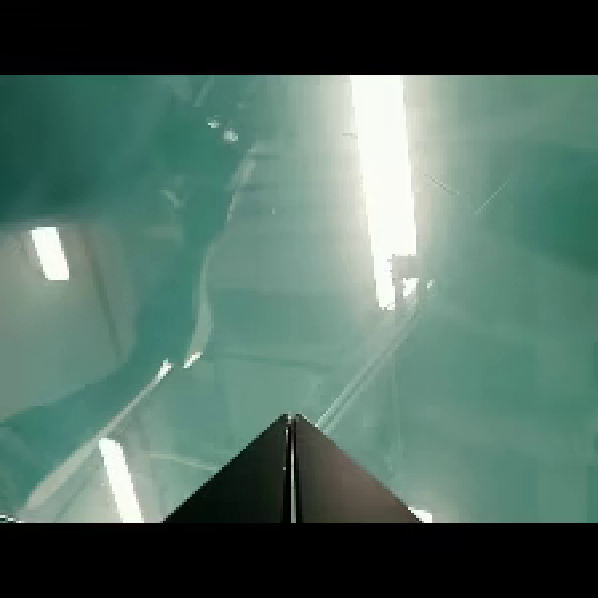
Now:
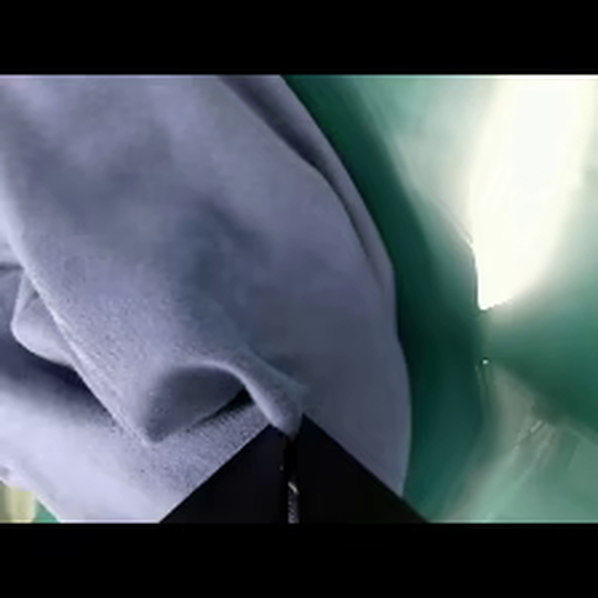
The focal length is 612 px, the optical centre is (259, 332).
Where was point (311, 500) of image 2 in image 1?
on the gripper
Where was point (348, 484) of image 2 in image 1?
on the gripper
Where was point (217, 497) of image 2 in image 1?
on the gripper
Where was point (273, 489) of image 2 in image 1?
on the gripper
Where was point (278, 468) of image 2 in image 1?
on the gripper
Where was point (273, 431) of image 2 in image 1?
on the gripper
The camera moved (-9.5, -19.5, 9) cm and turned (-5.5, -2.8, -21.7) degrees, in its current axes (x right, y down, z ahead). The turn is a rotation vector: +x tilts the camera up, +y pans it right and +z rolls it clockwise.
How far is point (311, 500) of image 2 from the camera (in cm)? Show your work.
Match in image 1: it moves with the camera, so can't triangulate
Depth by eye ≈ 12.0 cm
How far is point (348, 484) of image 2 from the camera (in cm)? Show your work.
Match in image 1: it moves with the camera, so can't triangulate
Depth by eye ≈ 12.0 cm
